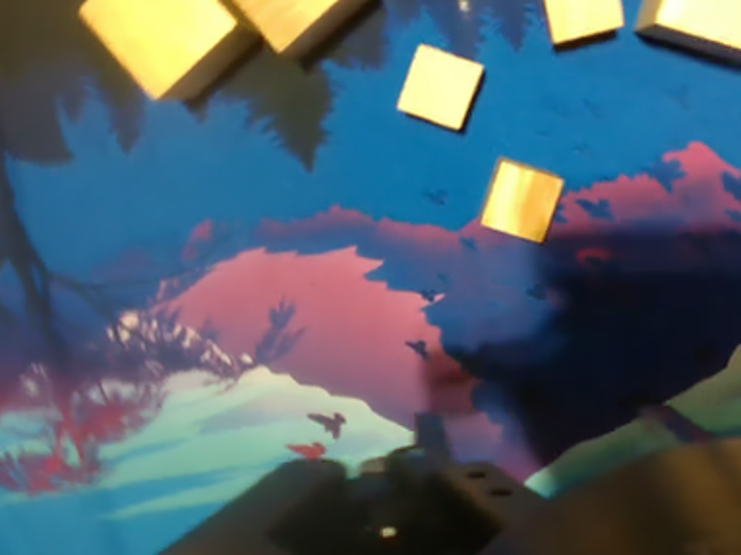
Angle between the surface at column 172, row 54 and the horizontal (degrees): 1
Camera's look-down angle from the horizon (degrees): 76
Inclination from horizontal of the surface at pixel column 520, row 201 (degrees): 3
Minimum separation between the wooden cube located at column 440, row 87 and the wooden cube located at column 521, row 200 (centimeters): 2.3
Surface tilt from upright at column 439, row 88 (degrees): 89
